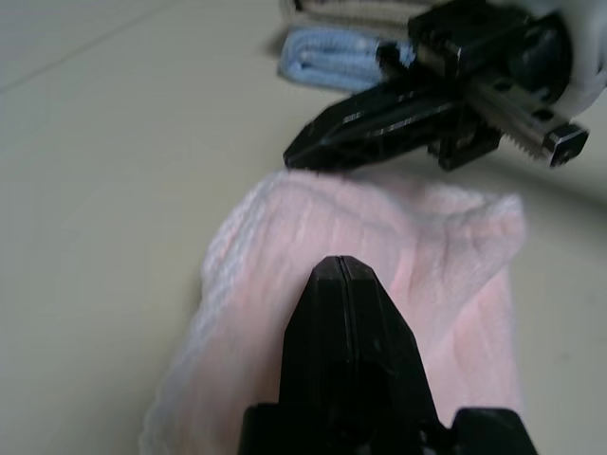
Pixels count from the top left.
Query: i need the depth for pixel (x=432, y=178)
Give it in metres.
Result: about 0.262 m
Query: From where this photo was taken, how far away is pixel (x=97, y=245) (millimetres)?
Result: about 205 mm
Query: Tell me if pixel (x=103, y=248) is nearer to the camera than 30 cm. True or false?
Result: true
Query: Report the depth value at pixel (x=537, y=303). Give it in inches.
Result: about 7.9 in
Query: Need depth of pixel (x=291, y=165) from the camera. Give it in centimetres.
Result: about 16.8 cm
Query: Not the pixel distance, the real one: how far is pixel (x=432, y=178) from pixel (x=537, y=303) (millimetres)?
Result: about 104 mm
